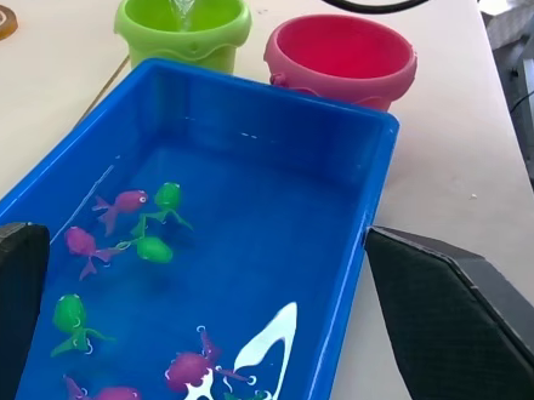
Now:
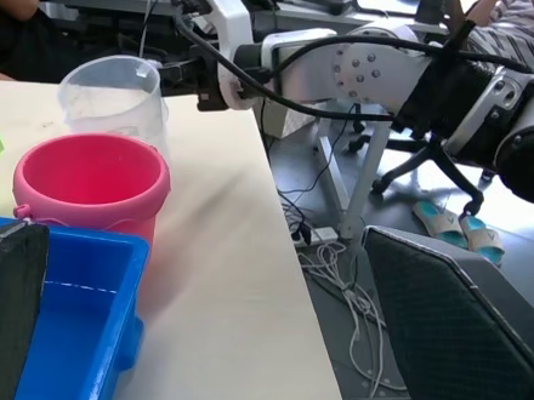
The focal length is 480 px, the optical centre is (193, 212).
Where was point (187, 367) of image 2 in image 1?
hidden
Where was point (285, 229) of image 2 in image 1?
[513, 135]
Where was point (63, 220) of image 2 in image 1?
[317, 90]
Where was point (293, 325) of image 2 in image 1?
[517, 227]
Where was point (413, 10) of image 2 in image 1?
out of view
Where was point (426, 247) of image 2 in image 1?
on the gripper
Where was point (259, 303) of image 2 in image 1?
[481, 201]
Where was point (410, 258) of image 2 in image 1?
on the gripper
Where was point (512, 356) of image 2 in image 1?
on the gripper
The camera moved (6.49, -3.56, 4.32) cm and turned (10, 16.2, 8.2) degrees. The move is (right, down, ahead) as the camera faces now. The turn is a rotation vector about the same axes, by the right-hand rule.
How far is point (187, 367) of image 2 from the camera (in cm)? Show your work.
Same point in image 1: hidden, so can't triangulate
Estimated depth ≈ 32.7 cm
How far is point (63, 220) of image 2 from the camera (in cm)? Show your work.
Same point in image 1: (317, 90)
Lens distortion: small
With the camera's turn undone = (317, 90) rotated by (-10, -16.2, -8.2) degrees = (166, 173)
Disparity in x = 166 - 63 = 103 px
Pixels from centre = 166 - 193 = -27 px
Depth = (focal length × move right - pixels from centre × move ahead) / disparity = (480 × 6.49 - (-27) × 4.32) / 103 = (3115.2 - (-116.64)) / 103 = 3231.84 / 103 = 31.4 cm
